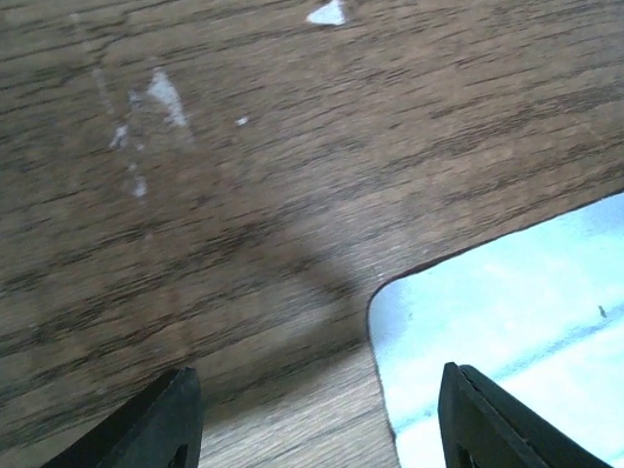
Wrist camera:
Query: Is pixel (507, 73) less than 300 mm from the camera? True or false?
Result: true
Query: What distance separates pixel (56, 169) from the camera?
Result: 82 mm
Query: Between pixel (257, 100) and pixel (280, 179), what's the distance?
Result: 16 mm
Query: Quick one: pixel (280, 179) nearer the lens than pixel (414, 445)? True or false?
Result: true
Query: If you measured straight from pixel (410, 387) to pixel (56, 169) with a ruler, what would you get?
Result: 94 mm
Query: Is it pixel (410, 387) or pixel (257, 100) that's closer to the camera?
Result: pixel (257, 100)
